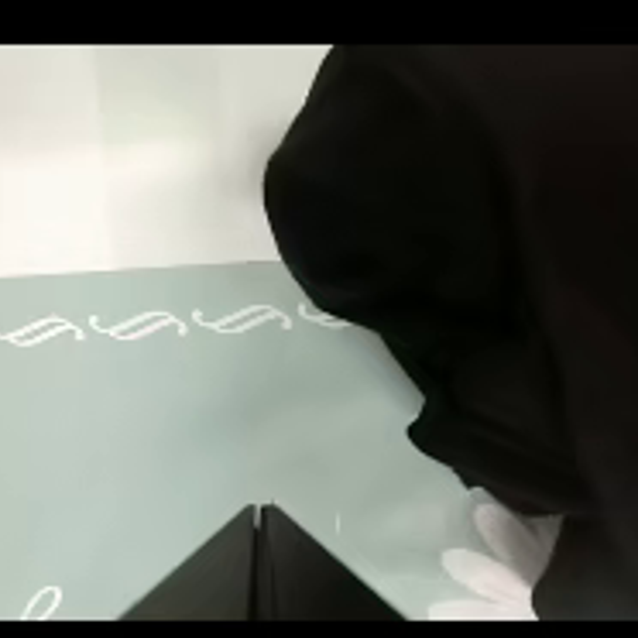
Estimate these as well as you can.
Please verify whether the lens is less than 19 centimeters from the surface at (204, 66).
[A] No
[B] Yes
[A]
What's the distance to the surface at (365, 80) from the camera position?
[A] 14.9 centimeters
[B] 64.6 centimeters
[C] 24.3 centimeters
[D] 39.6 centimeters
[C]
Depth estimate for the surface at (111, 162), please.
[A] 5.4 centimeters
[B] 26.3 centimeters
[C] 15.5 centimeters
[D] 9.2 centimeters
[B]
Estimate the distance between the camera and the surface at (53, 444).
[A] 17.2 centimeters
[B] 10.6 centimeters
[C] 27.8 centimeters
[C]
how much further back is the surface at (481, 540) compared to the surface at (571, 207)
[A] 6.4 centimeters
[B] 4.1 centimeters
[B]
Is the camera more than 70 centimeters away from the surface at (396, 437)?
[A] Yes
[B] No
[B]
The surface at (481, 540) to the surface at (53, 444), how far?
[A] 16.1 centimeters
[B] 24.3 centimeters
[A]
